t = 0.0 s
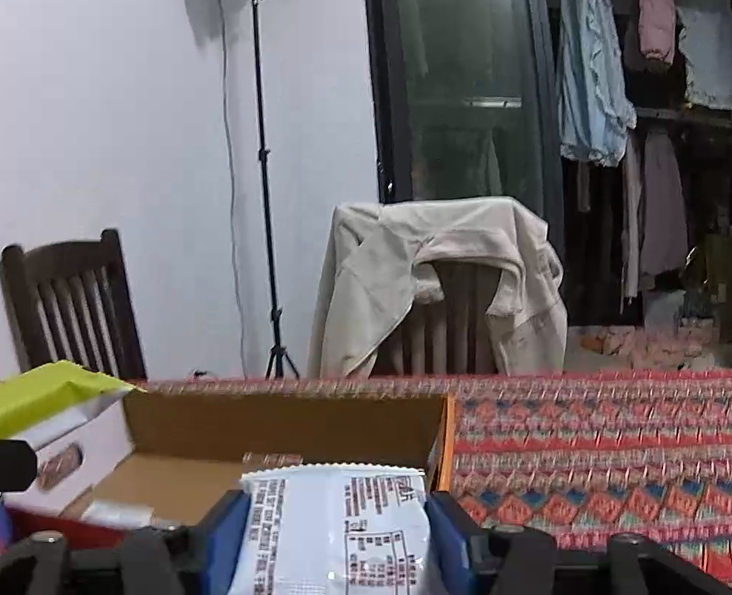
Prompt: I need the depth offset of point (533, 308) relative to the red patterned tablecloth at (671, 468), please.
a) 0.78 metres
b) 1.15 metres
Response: a

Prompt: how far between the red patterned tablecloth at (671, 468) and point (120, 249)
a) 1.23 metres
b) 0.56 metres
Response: a

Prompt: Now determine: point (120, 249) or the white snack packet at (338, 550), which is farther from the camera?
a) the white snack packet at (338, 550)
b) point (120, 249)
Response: b

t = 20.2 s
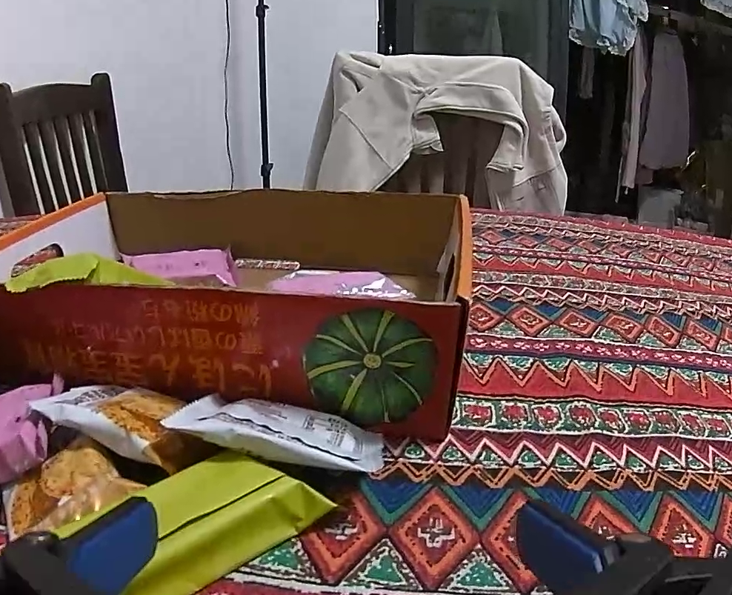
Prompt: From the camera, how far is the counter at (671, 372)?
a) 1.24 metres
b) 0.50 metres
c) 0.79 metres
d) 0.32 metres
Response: d

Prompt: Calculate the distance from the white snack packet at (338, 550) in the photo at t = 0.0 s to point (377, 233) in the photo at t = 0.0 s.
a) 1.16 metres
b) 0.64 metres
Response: a

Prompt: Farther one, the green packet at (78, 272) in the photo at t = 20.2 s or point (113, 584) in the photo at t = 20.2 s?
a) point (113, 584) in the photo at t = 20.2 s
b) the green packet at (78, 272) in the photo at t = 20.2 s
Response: b

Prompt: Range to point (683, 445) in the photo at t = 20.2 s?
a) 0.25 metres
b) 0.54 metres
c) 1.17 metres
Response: a

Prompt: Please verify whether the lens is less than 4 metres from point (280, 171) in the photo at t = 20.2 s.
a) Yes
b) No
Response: a

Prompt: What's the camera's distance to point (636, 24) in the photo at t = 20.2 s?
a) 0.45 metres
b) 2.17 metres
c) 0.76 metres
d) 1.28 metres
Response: b

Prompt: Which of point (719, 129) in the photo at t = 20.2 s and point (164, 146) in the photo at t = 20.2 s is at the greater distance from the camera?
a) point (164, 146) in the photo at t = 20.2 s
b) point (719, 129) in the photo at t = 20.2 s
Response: b

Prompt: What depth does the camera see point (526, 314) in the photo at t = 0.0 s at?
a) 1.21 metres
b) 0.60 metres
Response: a

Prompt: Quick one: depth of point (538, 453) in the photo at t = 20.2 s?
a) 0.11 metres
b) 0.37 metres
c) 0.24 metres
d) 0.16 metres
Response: c

